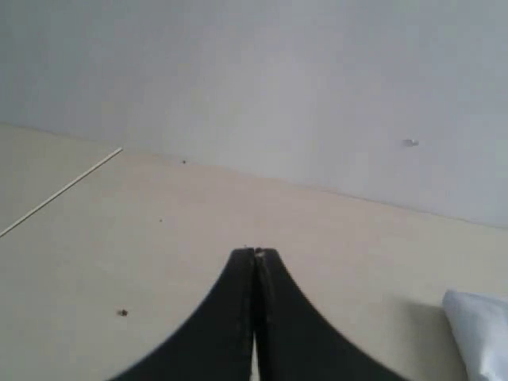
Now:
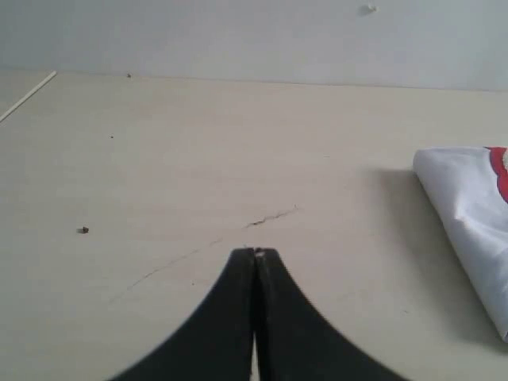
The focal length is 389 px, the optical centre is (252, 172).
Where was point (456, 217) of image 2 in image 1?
[481, 372]
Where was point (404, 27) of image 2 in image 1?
[445, 162]
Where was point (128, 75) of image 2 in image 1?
[184, 161]
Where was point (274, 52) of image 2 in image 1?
[319, 163]
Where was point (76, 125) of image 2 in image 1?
[132, 202]
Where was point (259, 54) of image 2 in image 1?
[305, 162]
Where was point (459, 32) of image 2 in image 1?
[499, 176]
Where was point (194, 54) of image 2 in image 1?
[247, 152]
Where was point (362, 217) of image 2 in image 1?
[387, 352]
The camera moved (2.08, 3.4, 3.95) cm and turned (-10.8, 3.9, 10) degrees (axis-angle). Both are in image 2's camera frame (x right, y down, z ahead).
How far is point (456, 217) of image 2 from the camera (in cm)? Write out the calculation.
In image 1: (481, 372)
Lens distortion: small
Without the rotation = (481, 372) rotated by (10.8, -3.9, -10) degrees = (456, 246)
Parallax in y = 246 - 217 = 29 px
Pixels from centre = 246 - 172 = 74 px
Depth = (focal length × move down - pixels from centre × move ahead) / parallax = (389 × 3.4 - 74 × 3.95) / 29 = (1322.6 - 292.3) / 29 = 1030.3 / 29 = 35.5 cm
